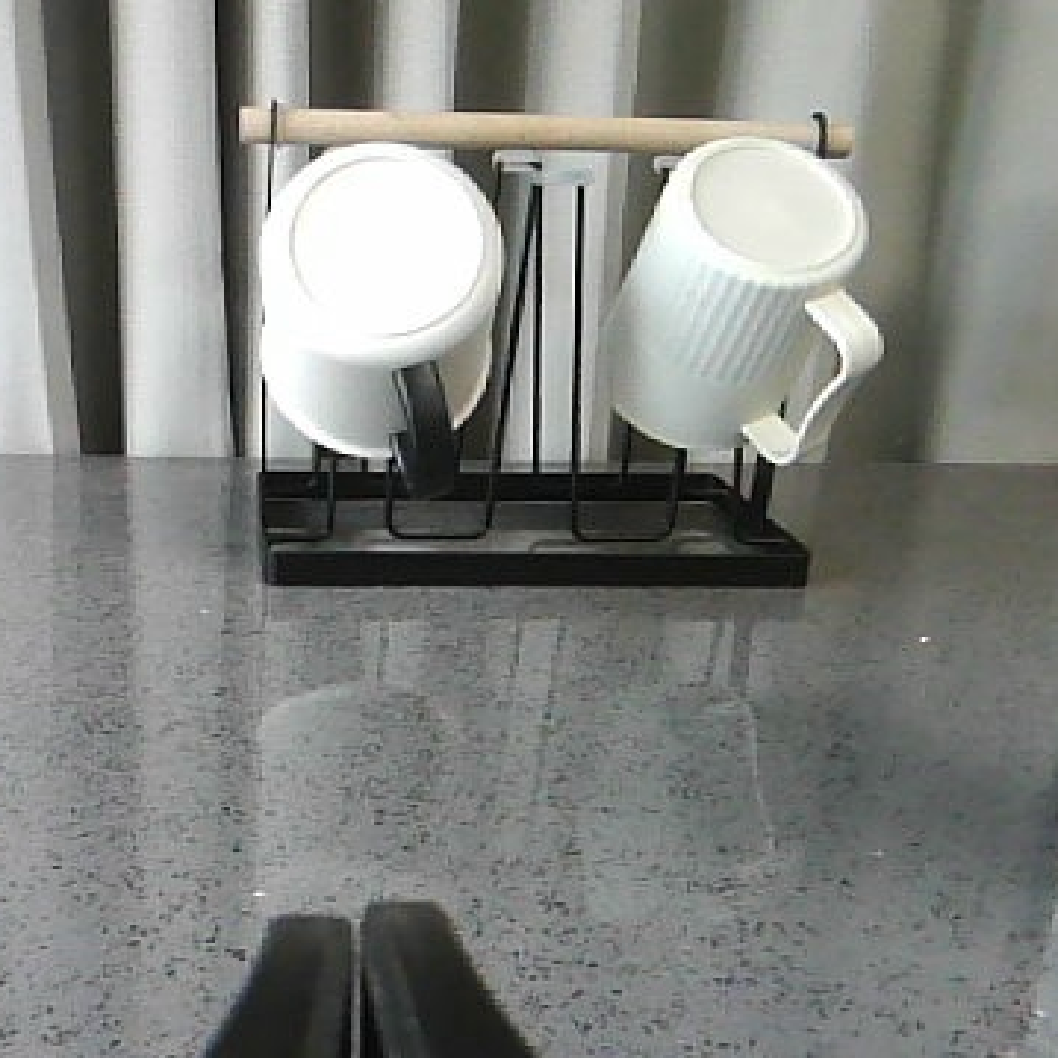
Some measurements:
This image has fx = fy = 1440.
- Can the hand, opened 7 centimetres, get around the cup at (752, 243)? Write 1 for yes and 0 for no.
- 0
